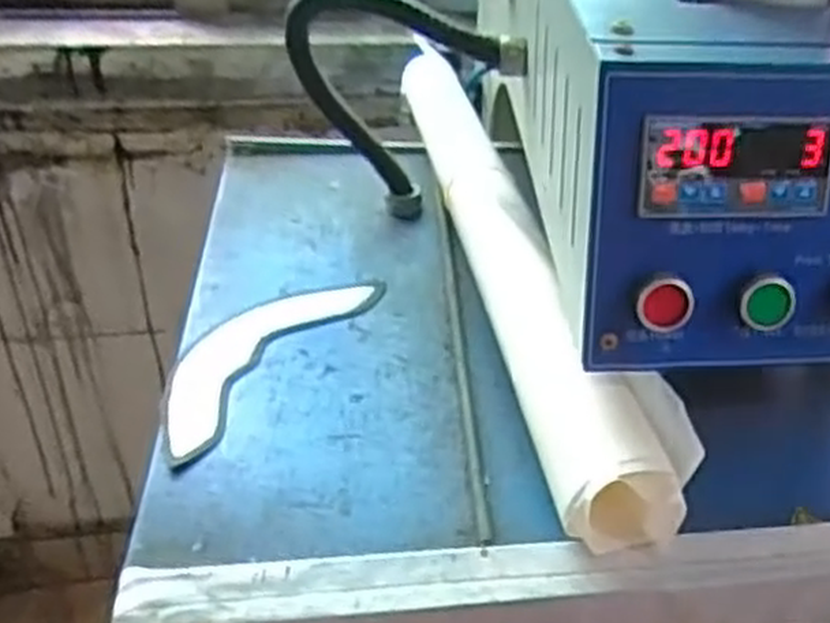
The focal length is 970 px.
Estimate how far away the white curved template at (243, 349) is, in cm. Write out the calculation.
Opposite edges: (168, 466), (378, 282)
True span ≈ 17.9 cm
Apparent span = √((378 − 168)² + (466 − 282)²) = 279 px
Depth = focal length × true span / apparent span = 970 × 17.9 / 279 = 62.2 cm
